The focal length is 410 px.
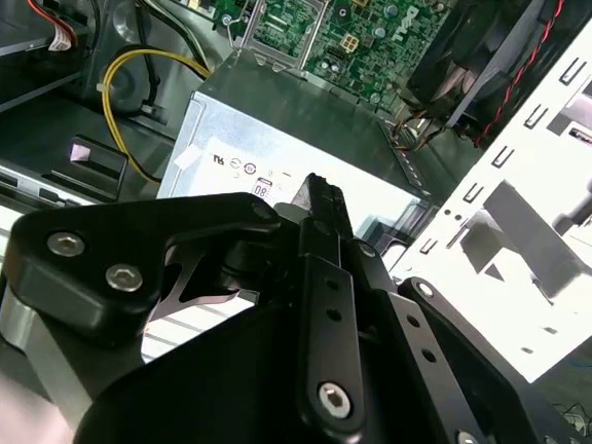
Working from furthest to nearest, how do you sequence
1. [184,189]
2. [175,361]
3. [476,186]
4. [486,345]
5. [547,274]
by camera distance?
1. [547,274]
2. [184,189]
3. [476,186]
4. [486,345]
5. [175,361]

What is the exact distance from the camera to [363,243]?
0.433ft

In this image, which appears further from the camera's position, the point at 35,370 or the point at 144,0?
the point at 144,0

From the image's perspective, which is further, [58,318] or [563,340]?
[563,340]

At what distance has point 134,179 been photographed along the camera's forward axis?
282 mm

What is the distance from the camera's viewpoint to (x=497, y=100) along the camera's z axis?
19.6 cm

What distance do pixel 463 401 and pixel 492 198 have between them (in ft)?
1.191

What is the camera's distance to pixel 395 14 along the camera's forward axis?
0.304 m

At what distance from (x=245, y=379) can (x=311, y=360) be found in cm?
1.2

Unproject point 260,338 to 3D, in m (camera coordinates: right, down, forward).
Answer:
(-0.007, 0.023, 0.080)

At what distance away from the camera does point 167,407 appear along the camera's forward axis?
0.059 meters

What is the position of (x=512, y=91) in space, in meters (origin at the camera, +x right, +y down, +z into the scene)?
(0.101, -0.061, 0.191)

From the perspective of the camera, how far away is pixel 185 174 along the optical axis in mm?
221

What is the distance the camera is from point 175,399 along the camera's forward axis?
0.199 ft

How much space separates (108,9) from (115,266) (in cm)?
31.6

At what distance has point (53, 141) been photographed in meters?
0.278

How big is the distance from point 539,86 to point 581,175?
256 mm

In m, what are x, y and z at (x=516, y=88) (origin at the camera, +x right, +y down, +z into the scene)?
(0.102, -0.062, 0.190)

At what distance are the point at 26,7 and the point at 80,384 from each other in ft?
1.067

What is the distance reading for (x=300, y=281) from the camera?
9.0 cm

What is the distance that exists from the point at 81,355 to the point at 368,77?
31.1 cm

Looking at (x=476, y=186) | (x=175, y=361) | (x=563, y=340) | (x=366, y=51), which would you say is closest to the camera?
(x=175, y=361)

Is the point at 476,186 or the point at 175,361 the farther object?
the point at 476,186
